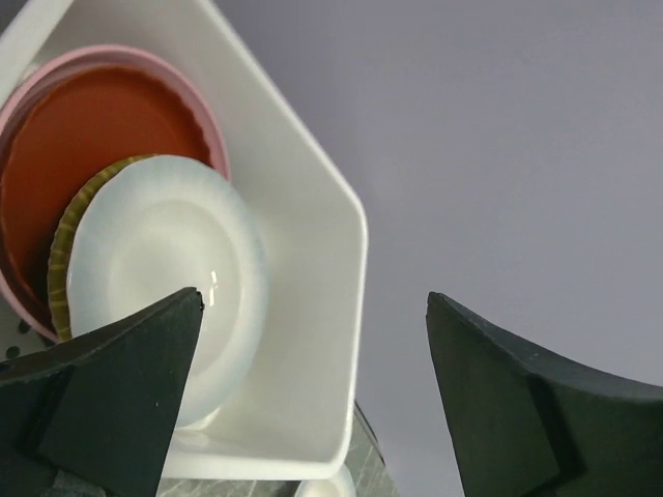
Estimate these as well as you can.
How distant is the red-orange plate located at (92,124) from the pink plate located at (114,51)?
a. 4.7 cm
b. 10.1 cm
a. 4.7 cm
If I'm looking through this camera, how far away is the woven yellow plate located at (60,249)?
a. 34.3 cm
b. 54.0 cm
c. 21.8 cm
c. 21.8 cm
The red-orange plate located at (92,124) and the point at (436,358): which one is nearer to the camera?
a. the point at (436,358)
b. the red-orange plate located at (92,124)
a. the point at (436,358)
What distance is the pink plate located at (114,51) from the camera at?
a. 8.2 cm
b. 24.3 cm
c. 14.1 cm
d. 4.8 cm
b. 24.3 cm
